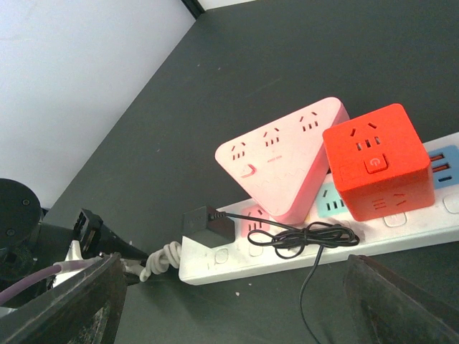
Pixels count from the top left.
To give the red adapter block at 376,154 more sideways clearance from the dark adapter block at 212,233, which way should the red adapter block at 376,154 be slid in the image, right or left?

right

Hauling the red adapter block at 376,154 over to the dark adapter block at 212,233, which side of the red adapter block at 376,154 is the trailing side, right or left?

right

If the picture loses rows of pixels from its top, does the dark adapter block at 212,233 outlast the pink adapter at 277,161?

yes

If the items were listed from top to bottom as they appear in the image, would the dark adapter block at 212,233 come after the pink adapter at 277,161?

yes

